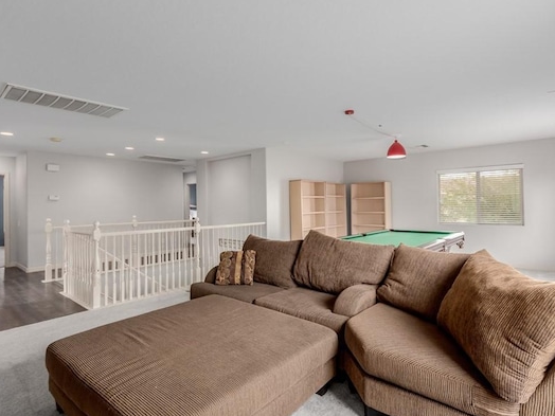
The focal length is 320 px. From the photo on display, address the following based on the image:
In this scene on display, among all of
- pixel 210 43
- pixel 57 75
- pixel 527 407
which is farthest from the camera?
pixel 57 75

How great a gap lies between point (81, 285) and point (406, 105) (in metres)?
4.82

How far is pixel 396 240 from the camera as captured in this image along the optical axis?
434 centimetres

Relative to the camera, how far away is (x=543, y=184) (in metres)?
5.74

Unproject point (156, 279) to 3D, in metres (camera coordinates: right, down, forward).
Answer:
(-2.13, 1.27, 5.60)

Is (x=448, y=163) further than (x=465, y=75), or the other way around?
(x=448, y=163)

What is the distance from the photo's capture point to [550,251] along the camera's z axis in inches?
226

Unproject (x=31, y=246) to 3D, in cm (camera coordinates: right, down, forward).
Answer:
(-485, 75, 625)

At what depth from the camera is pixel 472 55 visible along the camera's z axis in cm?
239

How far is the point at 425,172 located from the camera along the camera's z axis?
23.3 feet

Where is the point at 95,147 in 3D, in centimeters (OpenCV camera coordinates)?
(-341, -113, 594)

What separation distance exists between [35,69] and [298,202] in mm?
4771

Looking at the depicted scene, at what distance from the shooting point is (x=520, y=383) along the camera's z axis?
1354mm

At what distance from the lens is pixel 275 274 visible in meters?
3.19

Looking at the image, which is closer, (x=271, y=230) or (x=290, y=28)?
(x=290, y=28)

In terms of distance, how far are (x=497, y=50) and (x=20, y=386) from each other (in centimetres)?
417

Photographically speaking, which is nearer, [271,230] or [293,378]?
[293,378]

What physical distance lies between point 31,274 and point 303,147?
5730mm

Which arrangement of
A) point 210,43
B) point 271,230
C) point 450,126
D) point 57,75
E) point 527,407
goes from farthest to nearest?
point 271,230, point 450,126, point 57,75, point 210,43, point 527,407

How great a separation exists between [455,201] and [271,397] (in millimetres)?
6545

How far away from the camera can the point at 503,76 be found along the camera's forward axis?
9.11 feet

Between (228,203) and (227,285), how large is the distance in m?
4.22

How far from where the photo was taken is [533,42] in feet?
7.24
